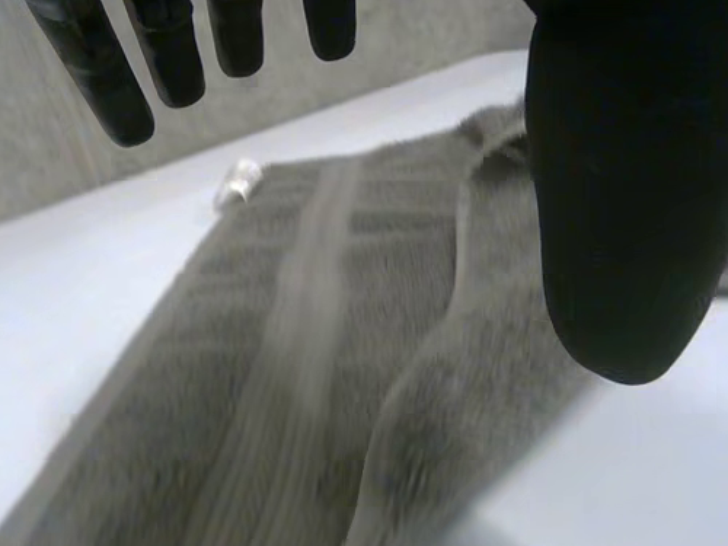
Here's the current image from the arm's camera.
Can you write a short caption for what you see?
A partly folded grey towel lies on a white surface beneath a gripper's black fingers.
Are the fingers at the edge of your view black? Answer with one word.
Yes
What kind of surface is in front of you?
It is a smooth, plain white surface.
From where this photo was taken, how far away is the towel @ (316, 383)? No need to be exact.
I'd say 0.22 m.
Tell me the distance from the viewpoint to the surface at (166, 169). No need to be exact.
The depth is 0.64 m.
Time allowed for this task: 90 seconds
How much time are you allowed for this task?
90 seconds
